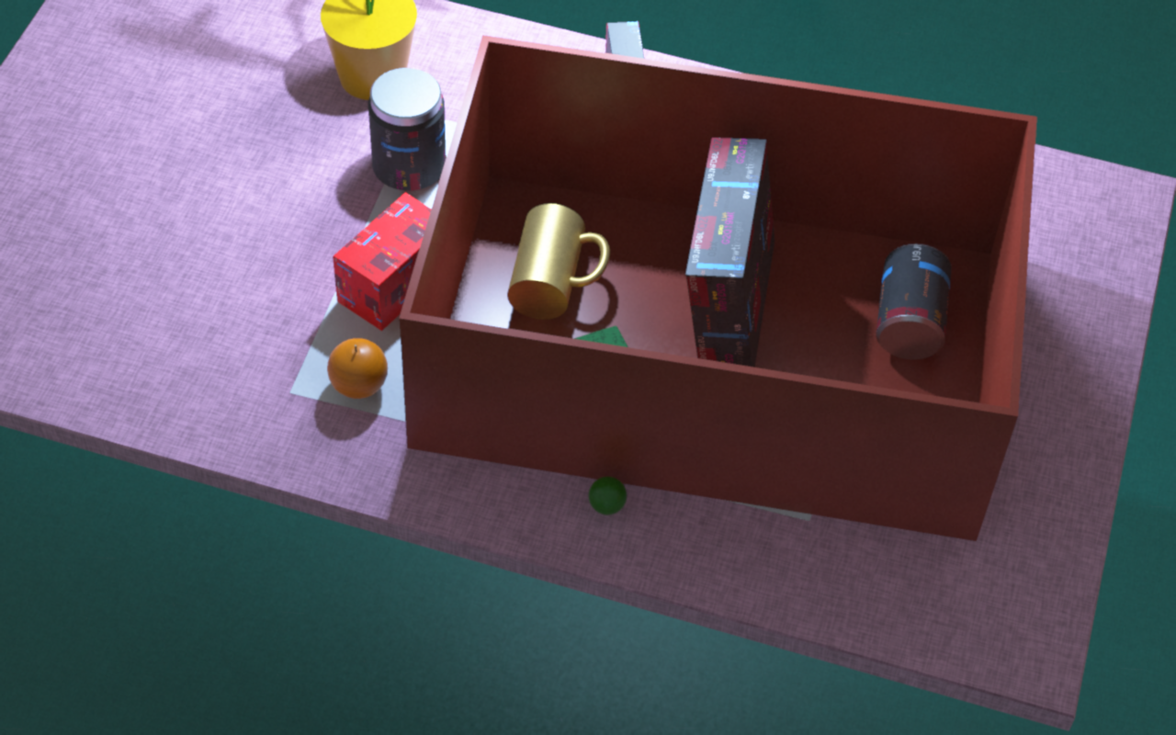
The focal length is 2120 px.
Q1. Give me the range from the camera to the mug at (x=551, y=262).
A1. 7.6ft

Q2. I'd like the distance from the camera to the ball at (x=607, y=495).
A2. 7.1ft

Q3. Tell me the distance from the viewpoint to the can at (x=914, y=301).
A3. 7.5ft

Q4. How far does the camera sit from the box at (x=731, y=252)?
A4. 7.2ft

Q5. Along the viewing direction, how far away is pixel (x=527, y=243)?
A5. 7.6ft

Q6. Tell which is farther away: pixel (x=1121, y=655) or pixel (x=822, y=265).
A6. pixel (x=1121, y=655)

